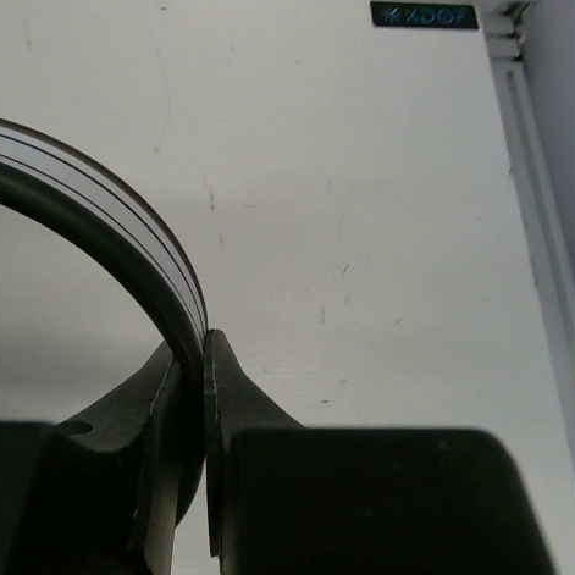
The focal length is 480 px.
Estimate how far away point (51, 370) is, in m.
0.370
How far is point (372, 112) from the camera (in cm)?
44.7
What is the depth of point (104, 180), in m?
0.115
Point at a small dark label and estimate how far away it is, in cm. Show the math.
Position in the image: (390, 14)
Edges: (371, 14), (476, 17)
Span in the image = √((476 - 371)² + (17 - 14)²) = 105 px
Real span ≈ 11.0 cm
Distance = focal length · real span / span in the image = 480 · 11.0 / 105 = 50.3 cm
